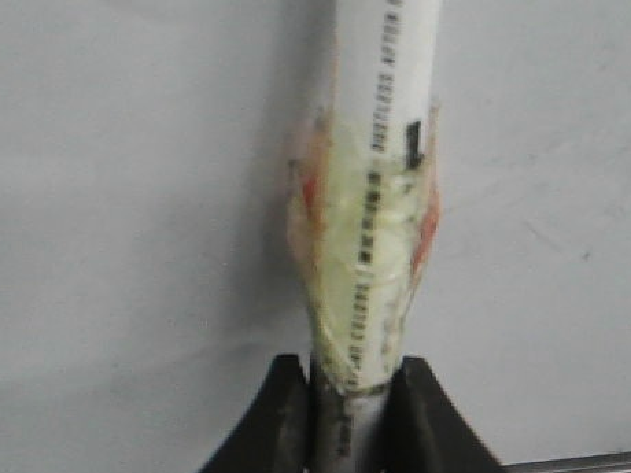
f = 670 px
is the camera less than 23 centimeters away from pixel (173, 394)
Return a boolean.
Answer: true
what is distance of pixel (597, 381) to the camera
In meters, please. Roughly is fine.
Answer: 0.19
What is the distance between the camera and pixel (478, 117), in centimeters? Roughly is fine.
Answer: 13
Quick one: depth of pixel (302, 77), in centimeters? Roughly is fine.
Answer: 12
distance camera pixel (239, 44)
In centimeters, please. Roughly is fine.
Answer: 11
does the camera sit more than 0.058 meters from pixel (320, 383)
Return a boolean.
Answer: true
